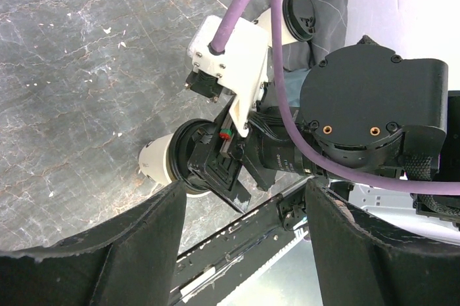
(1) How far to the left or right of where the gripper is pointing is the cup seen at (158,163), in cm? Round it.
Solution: left by 11 cm
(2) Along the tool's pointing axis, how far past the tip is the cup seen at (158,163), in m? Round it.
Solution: roughly 0.13 m
